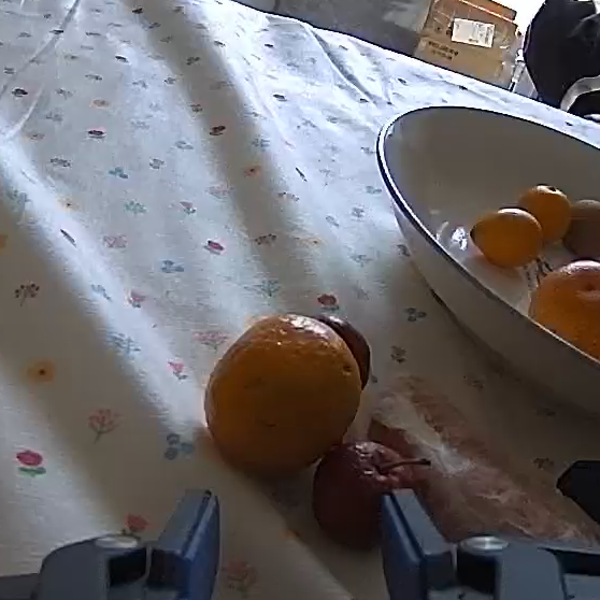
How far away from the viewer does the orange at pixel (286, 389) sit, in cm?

18.4 centimeters

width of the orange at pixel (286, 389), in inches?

1.6 inches

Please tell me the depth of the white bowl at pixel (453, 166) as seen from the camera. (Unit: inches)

13.4 inches

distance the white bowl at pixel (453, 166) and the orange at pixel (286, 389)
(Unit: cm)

19.0 centimeters

